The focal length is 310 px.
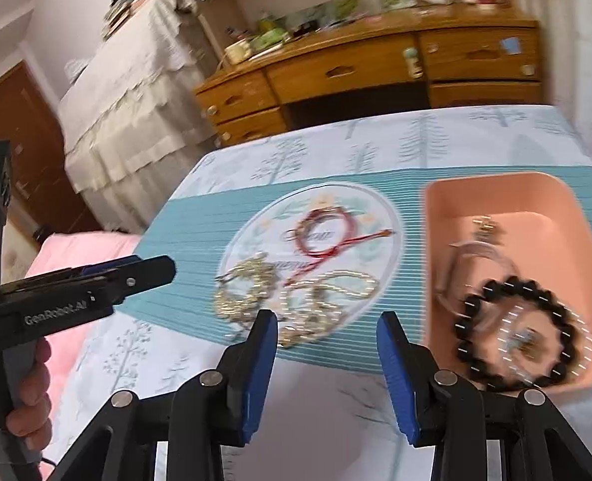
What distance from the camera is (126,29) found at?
3.418 ft

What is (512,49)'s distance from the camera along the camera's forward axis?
53.2 cm

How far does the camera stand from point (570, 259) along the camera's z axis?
6.69 inches

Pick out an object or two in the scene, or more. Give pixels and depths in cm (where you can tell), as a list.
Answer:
- black bead bracelet (514, 335)
- peach plastic tray (531, 187): 20.1 cm

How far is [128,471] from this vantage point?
44mm

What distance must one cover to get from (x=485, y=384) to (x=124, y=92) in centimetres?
161.3

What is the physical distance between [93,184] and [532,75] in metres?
2.33

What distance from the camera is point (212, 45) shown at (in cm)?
115.4

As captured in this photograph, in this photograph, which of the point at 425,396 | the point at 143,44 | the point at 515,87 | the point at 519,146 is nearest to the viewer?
the point at 425,396

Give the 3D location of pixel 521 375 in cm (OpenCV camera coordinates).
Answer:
(13.9, 8.5, 13.8)

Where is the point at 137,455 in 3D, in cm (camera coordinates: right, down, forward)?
(-3.8, 4.8, 5.0)

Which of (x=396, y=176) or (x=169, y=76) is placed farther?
(x=169, y=76)

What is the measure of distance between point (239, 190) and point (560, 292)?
0.42 metres

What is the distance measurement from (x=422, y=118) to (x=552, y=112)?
8.15 inches

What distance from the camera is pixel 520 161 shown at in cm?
26.2

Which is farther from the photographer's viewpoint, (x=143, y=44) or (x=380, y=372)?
(x=143, y=44)

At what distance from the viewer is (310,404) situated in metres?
0.20

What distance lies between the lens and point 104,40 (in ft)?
3.78
